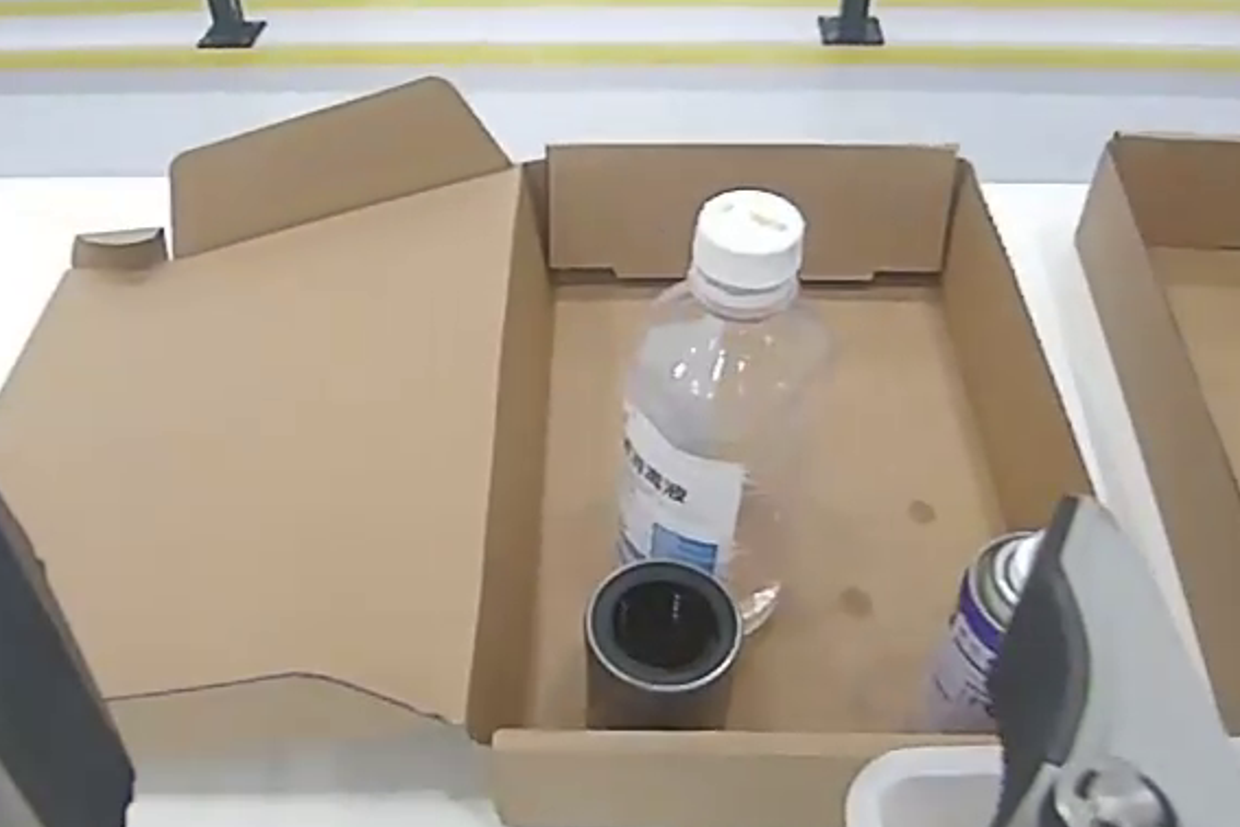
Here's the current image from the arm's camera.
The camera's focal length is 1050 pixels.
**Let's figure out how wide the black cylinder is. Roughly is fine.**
About 2 inches.

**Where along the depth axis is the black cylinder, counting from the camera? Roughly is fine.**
I'd say 14 inches.

